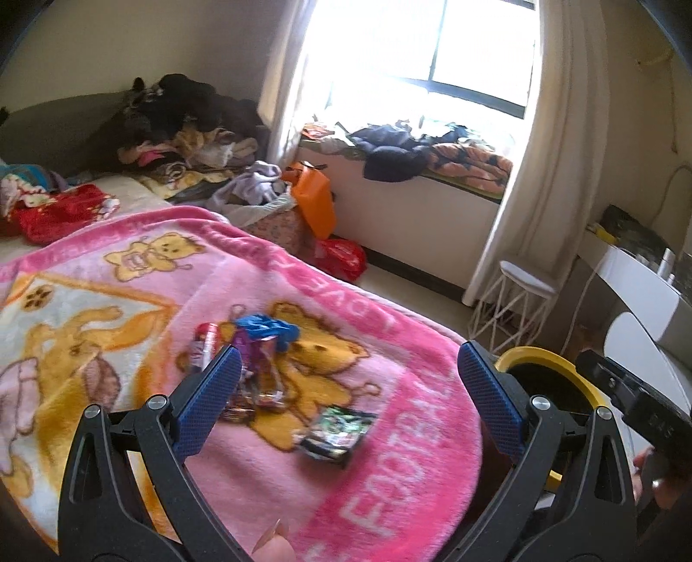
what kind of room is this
a bedroom
Is the dark packet at (x=340, y=432) further back in the scene than the surface at (x=547, y=225)?
nope
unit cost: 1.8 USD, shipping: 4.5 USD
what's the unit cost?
1.8 USD
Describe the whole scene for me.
A cluttered bedroom seen from between two open gripper jaws, with a bed in front and a few small wrapped items lying on it. Clothes are piled at the far side of the bed and along the windowsill, under a bright window with pale curtains. On the right there's a white stool, a yellow-rimmed bin and a white desk or table.
Measure the pink blanket at (x=130, y=303) to the spot at (x=268, y=330), straight line. [metres] Use a full sentence.
The spot at (x=268, y=330) lies at a distance from the pink blanket at (x=130, y=303) of about 0.231 m.
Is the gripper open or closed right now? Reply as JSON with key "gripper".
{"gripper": "open"}
